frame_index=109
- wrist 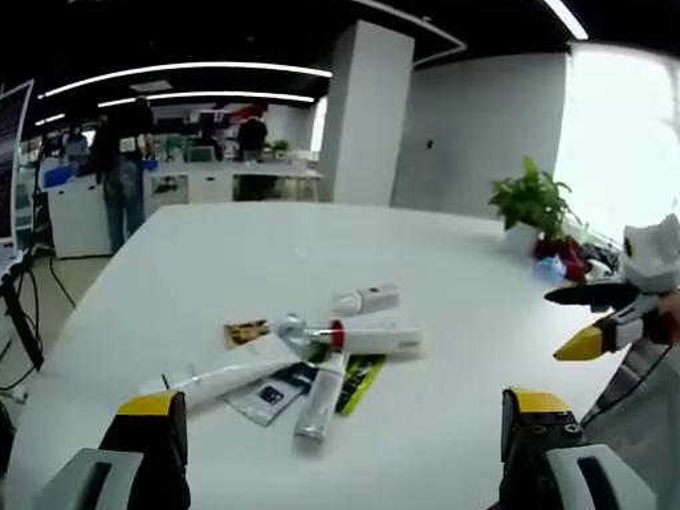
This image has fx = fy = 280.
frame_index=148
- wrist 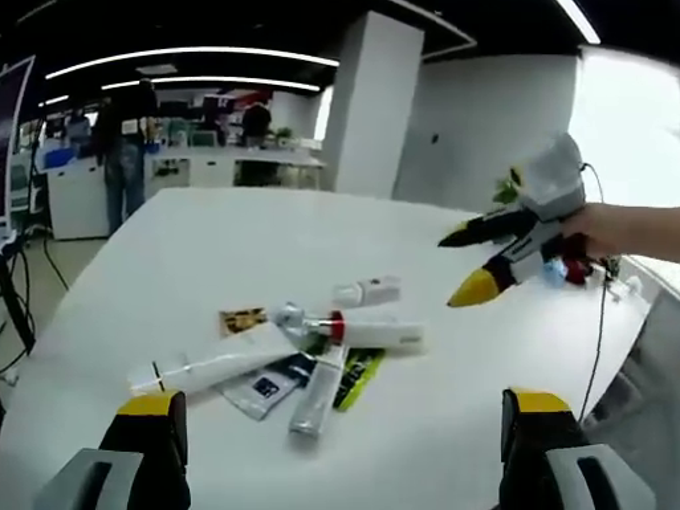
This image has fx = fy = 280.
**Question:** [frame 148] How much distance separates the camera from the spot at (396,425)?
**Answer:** 23.6 cm

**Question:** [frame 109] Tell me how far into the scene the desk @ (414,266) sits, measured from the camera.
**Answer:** 65.9 cm

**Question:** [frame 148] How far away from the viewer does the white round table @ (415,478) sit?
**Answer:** 18.1 cm

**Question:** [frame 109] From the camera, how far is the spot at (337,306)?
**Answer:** 43.0 cm

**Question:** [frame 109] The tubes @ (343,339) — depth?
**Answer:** 32.5 cm

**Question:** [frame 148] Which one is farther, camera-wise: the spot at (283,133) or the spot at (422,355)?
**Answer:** The spot at (283,133)

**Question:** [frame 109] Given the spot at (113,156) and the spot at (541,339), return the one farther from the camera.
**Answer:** The spot at (113,156)

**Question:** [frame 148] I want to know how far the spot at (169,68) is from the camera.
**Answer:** 392.2 cm

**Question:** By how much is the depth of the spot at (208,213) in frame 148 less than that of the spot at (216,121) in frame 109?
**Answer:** 331.2 cm

